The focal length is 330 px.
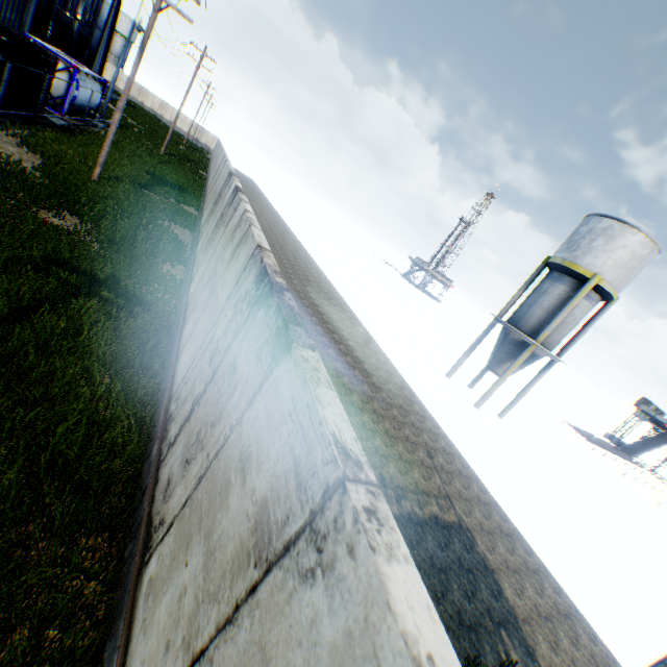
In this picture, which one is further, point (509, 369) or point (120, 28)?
point (120, 28)

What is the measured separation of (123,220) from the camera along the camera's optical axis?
11898mm

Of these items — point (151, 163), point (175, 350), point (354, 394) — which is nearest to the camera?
point (175, 350)

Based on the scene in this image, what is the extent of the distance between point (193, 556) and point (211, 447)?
0.82 metres

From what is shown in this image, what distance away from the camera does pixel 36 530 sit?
3572 millimetres

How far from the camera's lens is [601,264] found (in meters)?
17.9

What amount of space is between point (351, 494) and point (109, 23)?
67.6 metres

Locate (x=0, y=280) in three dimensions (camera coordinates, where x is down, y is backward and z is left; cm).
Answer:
(-95, -603, 602)

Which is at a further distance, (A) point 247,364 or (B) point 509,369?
(B) point 509,369

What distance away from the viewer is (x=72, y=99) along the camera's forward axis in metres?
21.0

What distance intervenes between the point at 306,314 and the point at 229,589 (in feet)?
48.8

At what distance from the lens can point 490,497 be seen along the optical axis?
36.9ft

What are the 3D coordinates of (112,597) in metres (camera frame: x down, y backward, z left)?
(2.77, -3.49, 2.32)

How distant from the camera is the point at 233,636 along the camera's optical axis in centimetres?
167

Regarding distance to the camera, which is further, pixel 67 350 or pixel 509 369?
pixel 509 369

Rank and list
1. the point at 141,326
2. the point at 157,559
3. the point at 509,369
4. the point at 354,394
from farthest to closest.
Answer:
the point at 509,369, the point at 354,394, the point at 141,326, the point at 157,559

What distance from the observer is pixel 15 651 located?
2793mm

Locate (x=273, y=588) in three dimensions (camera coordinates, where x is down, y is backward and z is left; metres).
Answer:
(1.19, -1.56, 0.28)

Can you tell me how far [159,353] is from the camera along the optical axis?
7059 mm

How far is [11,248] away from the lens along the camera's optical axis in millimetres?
6977

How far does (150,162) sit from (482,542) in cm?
2975

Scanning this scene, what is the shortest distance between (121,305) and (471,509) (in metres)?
10.9

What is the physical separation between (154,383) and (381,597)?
6699 millimetres
